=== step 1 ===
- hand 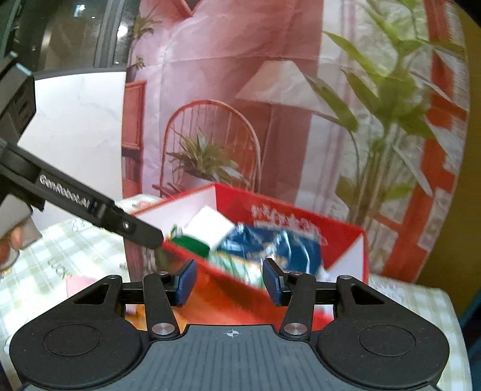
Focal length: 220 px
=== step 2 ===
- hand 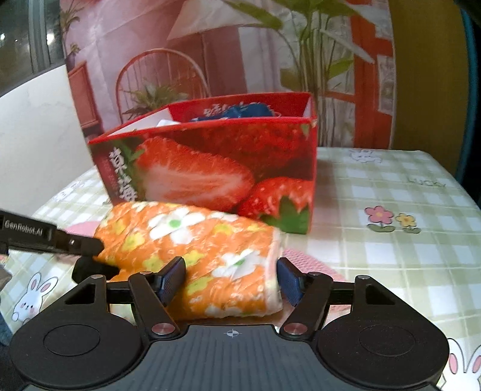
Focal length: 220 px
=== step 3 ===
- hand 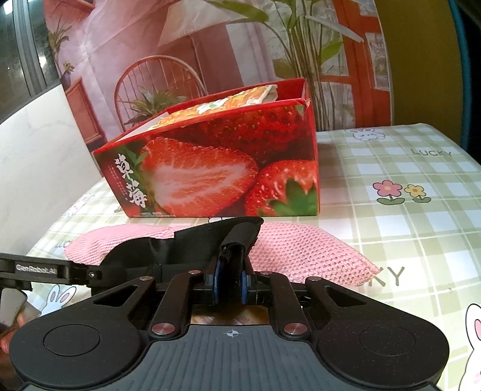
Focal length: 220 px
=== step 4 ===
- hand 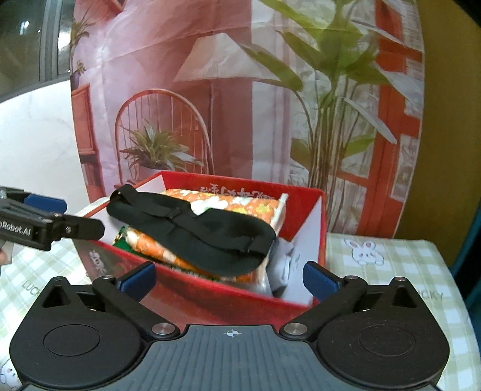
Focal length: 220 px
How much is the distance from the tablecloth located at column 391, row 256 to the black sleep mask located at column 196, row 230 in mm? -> 393
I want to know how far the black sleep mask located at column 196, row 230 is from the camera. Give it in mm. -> 252
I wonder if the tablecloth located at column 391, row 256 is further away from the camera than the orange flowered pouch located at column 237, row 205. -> yes
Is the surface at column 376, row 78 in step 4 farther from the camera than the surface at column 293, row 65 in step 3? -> no
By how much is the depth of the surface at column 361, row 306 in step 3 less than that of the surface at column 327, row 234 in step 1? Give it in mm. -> 305
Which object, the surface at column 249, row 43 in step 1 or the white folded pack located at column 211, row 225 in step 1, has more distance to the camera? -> surface at column 249, row 43 in step 1
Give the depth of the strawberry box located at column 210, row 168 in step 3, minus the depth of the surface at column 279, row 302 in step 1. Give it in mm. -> 153
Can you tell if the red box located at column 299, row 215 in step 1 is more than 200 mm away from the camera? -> yes
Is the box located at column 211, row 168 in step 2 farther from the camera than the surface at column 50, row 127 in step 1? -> no
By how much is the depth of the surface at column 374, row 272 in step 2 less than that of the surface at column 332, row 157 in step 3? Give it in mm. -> 161
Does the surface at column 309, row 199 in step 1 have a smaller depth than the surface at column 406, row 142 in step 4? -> no
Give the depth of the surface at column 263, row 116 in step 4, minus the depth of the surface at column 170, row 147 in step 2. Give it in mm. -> 249
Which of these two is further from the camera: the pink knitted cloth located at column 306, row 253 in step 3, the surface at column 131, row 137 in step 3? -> surface at column 131, row 137 in step 3
